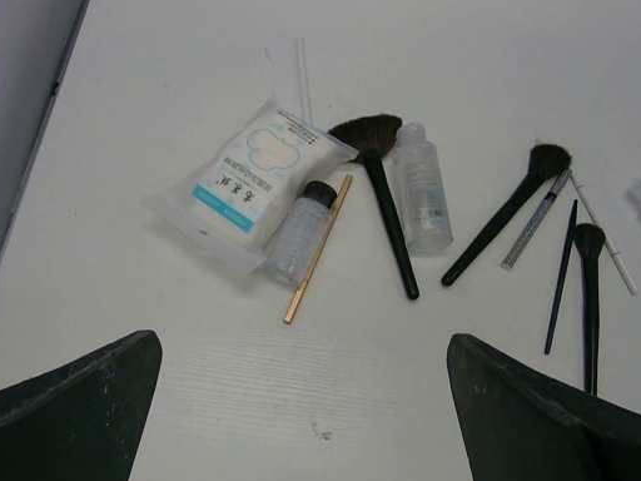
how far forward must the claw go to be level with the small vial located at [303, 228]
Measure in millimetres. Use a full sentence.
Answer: Moving straight along its axis, the tool tip reaches the level of the small vial located at [303, 228] after 210 mm.
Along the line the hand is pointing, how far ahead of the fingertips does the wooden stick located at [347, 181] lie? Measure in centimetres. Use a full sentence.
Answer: The axial distance from the jaws to the wooden stick located at [347, 181] is 28.0 cm.
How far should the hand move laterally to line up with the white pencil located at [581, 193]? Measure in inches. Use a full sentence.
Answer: For the fingers to line up with the white pencil located at [581, 193], the hand should shift 10.0 in right.
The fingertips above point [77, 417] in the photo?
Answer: Yes.
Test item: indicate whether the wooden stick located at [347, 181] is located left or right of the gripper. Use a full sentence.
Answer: With the gripper as reference, the wooden stick located at [347, 181] sits to the right.
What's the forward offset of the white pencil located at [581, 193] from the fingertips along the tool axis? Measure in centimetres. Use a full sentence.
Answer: Moving straight along its axis, the tool tip reaches the level of the white pencil located at [581, 193] after 28.7 cm.
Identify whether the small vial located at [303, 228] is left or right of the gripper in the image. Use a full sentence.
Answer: To bring the tool in line with the small vial located at [303, 228], nudge it left.
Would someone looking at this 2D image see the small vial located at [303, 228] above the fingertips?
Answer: Yes.
